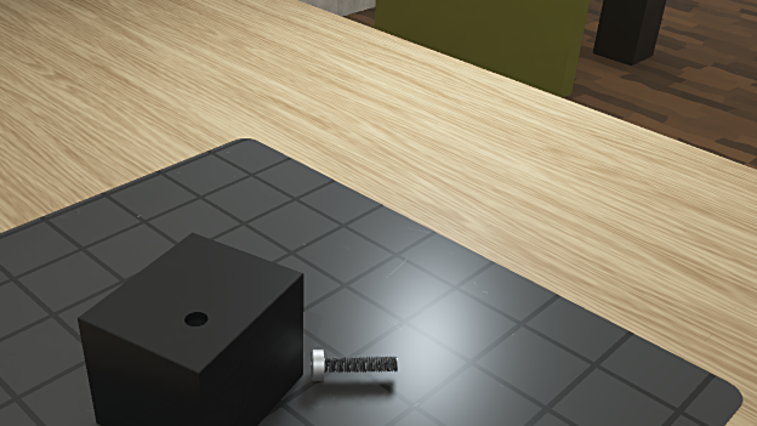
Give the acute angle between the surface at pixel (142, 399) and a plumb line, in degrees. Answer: 0°
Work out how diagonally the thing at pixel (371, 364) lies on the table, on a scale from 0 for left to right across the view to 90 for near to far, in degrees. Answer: 6°
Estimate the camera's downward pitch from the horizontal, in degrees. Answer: 32°
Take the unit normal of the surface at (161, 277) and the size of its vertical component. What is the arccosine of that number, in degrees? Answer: 0°
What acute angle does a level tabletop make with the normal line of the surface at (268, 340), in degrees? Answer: 0°
